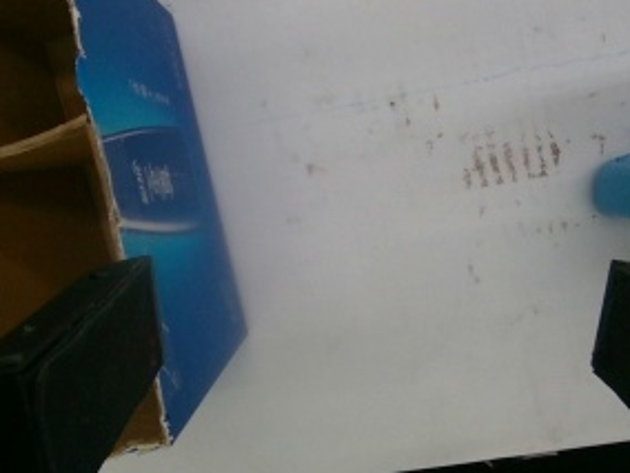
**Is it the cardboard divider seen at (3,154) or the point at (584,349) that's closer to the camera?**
cardboard divider seen at (3,154)

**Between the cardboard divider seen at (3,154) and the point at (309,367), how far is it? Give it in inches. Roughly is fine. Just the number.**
10

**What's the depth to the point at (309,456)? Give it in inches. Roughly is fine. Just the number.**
16

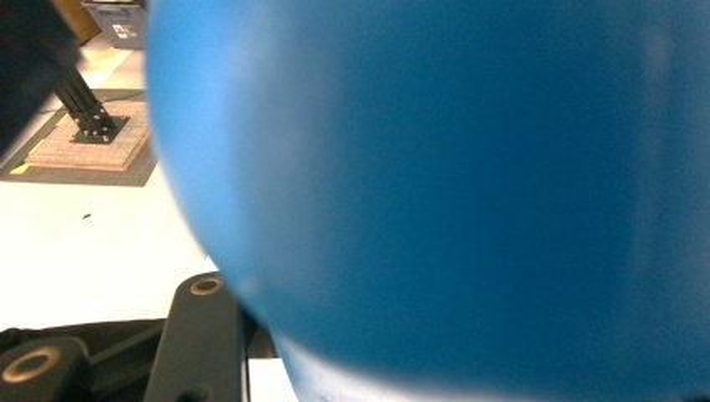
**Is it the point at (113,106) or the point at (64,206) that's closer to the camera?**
point at (64,206)

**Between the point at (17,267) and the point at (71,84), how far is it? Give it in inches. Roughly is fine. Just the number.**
27

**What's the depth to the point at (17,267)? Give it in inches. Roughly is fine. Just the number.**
44

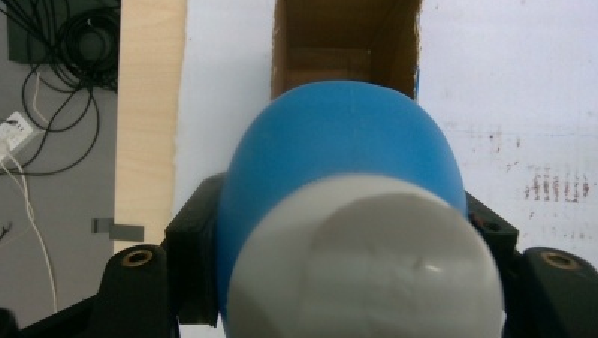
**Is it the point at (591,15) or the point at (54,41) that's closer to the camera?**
point at (591,15)

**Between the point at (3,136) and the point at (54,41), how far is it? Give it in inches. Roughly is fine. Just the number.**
14

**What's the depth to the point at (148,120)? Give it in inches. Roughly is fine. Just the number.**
16

